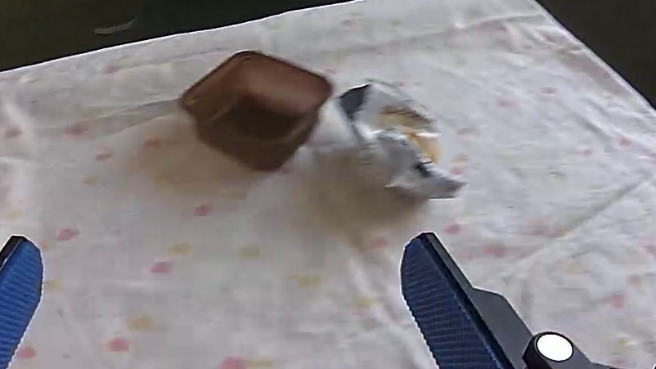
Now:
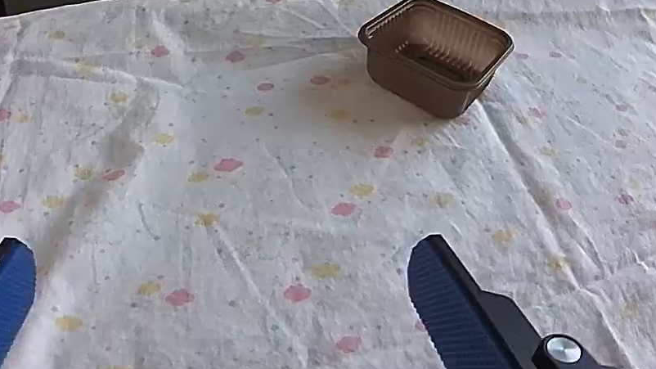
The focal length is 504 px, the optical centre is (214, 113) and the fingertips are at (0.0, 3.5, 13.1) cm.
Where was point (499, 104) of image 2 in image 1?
[327, 147]
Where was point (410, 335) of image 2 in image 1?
out of view
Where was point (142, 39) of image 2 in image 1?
out of view
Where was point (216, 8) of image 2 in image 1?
[59, 85]
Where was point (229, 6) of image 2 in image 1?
[71, 81]
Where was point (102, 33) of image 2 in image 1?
out of view
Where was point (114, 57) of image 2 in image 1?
out of view
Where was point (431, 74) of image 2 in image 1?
[245, 134]
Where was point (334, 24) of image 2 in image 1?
[167, 88]
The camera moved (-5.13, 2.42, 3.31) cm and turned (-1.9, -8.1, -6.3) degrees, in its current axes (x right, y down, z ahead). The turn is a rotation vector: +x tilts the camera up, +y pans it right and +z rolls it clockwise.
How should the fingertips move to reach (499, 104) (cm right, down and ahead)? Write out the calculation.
Match in image 1: (327, 147)
Lens distortion: too large to triangulate
Estimated depth: about 23.7 cm
Right of the camera: about 15.1 cm
Down from the camera: about -0.5 cm
From the fingertips = (right, down, depth) - fingertips = (15.1, -0.5, 23.7) - (0.0, 3.5, 13.1) = (15.1, -4.0, 10.6) cm
Would closing now pinch that exact spot? no
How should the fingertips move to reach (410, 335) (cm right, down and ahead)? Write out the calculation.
Match in image 1: out of view, so can't triangulate
Estimated depth: about 14.8 cm
Right of the camera: about 6.5 cm
Down from the camera: about 7.5 cm
From the fingertips = (right, down, depth) - fingertips = (6.5, 7.5, 14.8) - (0.0, 3.5, 13.1) = (6.5, 4.0, 1.7) cm
Would closing now pinch that exact spot? no
